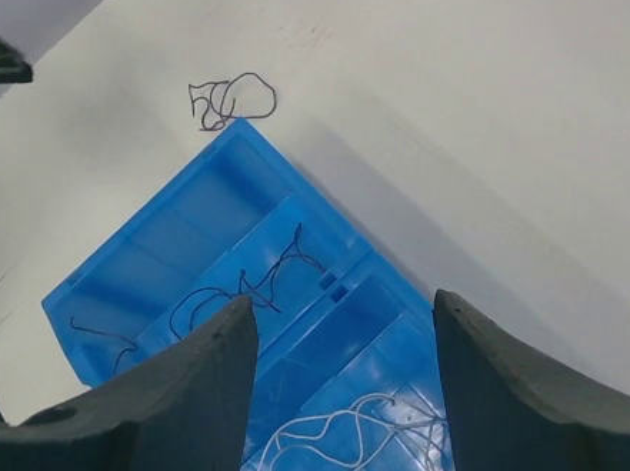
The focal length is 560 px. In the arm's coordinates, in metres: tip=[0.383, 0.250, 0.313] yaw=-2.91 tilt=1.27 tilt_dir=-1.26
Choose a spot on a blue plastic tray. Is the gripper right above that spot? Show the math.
Blue plastic tray: pixel (346, 333)
Where the gripper would land: (444, 404)
Error right in the image: about -0.059 m
Error up in the image: about 0.045 m
Image right, in the arm's axes = (cos(yaw), sin(yaw)) = (cos(-2.91), sin(-2.91)) = (-0.973, -0.230)
Image up, in the arm's axes = (-sin(yaw), cos(yaw)) = (0.230, -0.973)
Move = error right * image right + error up * image up = -0.059 * (-0.973, -0.230) + 0.045 * (0.230, -0.973) = (0.068, -0.030) m
Goal = tip + move = (0.383, 0.250) + (0.068, -0.030) = (0.451, 0.220) m
Length of the move = sqrt(0.068^2 + (-0.030)^2) = 0.074 m
Lined up (within 0.02 m)? 0.074 >= 0.02, so no
